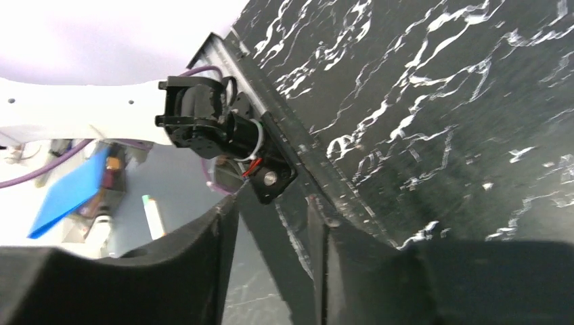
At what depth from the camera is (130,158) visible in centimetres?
73.4

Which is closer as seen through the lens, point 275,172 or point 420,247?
point 420,247

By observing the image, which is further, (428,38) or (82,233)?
(82,233)

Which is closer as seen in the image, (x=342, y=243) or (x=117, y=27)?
(x=342, y=243)

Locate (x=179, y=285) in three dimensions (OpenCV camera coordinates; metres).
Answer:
(-0.023, 0.026, 0.063)

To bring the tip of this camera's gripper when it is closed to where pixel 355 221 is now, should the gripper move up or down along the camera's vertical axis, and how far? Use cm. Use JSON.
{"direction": "down", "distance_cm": 4.4}

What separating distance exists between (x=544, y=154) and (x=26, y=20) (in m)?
0.689

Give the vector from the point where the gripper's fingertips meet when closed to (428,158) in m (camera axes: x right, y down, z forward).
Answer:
(0.145, -0.024, 0.135)

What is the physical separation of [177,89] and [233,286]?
0.271 meters

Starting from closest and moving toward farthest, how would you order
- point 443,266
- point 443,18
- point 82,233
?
point 443,266 → point 443,18 → point 82,233

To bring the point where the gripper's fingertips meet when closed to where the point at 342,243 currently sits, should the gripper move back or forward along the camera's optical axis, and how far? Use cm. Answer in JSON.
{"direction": "back", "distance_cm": 6.9}

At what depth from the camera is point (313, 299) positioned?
32.7 centimetres

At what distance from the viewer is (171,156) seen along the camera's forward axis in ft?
1.995

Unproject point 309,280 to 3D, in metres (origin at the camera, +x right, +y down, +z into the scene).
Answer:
(0.025, 0.131, 0.335)

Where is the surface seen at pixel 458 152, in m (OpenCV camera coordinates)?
(0.157, -0.012, 0.268)

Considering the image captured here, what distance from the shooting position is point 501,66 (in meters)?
0.262

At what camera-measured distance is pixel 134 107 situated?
1.068 ft

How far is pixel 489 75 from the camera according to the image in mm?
265

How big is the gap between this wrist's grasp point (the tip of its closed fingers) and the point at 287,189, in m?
0.242

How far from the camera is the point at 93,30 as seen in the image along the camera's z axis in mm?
503

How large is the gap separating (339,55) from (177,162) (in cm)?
37.9

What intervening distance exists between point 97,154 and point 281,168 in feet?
1.916

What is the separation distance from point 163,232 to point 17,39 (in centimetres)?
39.4

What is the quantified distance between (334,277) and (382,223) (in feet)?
0.825

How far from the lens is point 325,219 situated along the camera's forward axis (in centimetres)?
10.4

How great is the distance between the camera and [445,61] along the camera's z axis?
294 millimetres

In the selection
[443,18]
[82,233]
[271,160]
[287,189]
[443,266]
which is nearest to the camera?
[443,266]
